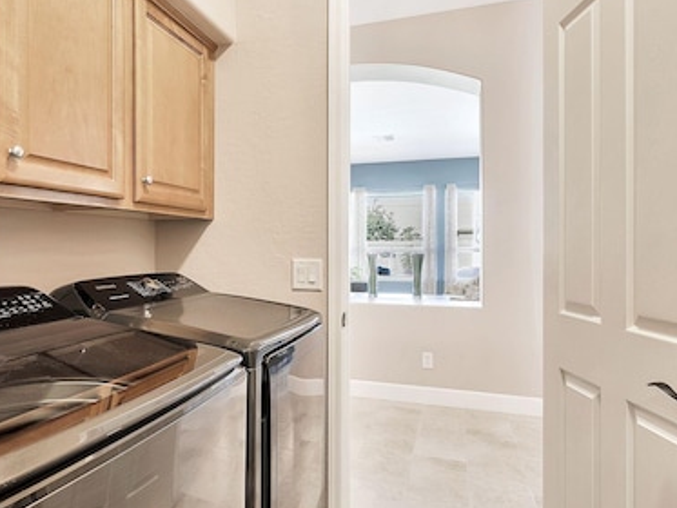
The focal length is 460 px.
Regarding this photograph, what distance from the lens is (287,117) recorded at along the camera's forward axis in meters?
1.84

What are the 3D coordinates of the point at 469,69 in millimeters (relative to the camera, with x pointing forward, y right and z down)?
(3179, 851, -1237)

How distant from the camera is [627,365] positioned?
4.00 ft

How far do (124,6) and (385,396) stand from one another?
314cm

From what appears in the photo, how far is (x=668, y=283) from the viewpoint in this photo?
1.09 meters

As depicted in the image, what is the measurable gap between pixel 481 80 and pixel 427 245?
3.56 metres

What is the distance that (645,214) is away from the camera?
1145 mm

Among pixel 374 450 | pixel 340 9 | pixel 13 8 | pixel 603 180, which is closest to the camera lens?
pixel 13 8

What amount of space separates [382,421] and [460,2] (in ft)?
9.23

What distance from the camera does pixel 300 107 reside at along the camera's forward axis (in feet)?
5.98

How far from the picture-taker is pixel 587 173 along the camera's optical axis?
1.36 metres

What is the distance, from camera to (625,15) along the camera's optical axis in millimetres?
1201

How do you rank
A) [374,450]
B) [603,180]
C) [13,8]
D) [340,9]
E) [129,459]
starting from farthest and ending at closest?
[374,450]
[340,9]
[603,180]
[13,8]
[129,459]

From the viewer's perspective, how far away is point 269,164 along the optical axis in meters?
1.86

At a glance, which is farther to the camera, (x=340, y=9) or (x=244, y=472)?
(x=340, y=9)

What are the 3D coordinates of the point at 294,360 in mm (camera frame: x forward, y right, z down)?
(1334, -134, 305)

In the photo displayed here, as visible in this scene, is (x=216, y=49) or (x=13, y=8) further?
(x=216, y=49)

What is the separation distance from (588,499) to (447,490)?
42.1 inches

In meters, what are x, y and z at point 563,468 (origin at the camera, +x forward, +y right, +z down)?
(1.49, 0.68, 0.66)

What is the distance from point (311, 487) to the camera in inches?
60.7

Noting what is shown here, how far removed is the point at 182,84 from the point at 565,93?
4.21 ft

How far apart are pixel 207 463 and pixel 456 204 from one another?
6.02 metres

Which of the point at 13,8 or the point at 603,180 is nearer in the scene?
the point at 13,8
